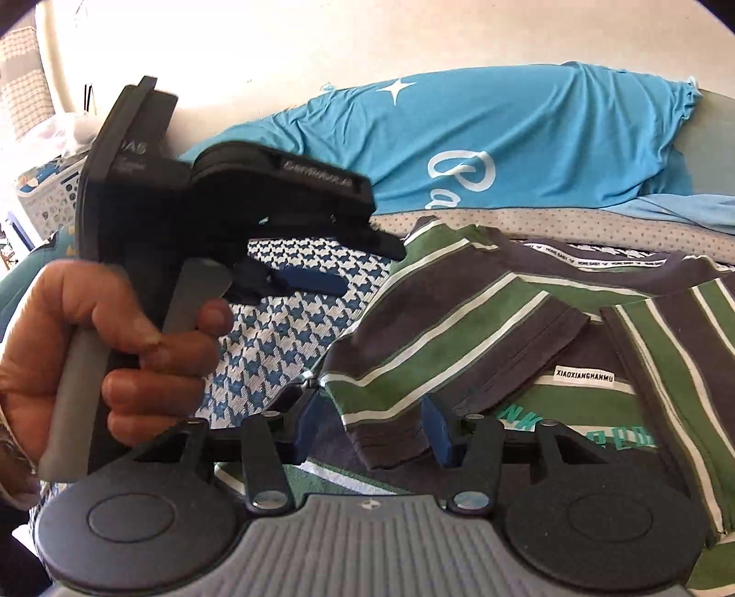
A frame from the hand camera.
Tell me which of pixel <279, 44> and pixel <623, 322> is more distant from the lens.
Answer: pixel <279, 44>
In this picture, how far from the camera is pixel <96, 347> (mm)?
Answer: approximately 83mm
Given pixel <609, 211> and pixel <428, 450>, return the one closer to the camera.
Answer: pixel <428, 450>
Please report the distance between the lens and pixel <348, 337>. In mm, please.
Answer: approximately 238mm
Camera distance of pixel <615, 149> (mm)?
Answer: approximately 236mm
